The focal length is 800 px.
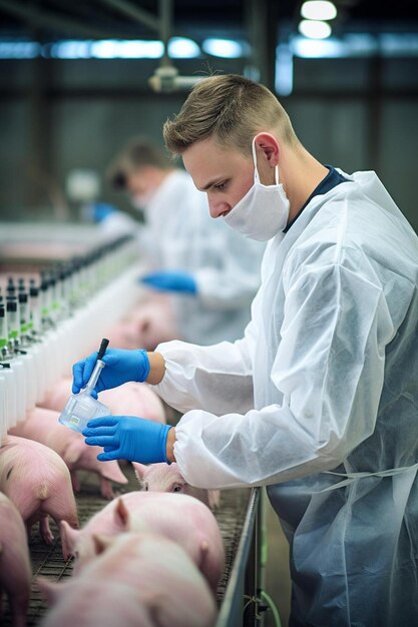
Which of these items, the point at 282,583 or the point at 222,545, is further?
the point at 282,583

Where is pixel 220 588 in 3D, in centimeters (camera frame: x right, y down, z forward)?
(2, 54, 159)

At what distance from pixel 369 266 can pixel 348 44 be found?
8370 mm

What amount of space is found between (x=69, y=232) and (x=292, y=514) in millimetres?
4082

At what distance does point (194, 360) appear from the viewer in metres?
2.06

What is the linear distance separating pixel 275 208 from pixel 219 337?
2.41m

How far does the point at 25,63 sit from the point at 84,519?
879 centimetres

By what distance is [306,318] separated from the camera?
1597 millimetres

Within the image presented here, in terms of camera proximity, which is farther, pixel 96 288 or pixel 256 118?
pixel 96 288

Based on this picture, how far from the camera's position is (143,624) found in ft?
3.68

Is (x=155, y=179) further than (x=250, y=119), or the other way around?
(x=155, y=179)

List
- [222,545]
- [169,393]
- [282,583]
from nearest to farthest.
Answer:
[222,545], [169,393], [282,583]

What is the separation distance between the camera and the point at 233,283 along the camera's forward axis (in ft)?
13.0

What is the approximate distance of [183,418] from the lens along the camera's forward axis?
66.3 inches

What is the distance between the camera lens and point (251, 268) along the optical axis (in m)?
3.97

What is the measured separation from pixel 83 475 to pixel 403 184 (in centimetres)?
769

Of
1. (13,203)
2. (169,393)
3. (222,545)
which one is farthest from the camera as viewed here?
(13,203)

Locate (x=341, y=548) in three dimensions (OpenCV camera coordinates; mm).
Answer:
(292, 519, 1772)

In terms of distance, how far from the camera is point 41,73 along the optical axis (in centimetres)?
954

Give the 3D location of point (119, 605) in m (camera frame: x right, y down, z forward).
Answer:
(-0.12, 0.41, 1.12)

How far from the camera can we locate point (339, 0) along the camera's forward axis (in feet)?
12.7

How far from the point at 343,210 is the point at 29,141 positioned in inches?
333

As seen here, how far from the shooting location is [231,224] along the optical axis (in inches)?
75.6
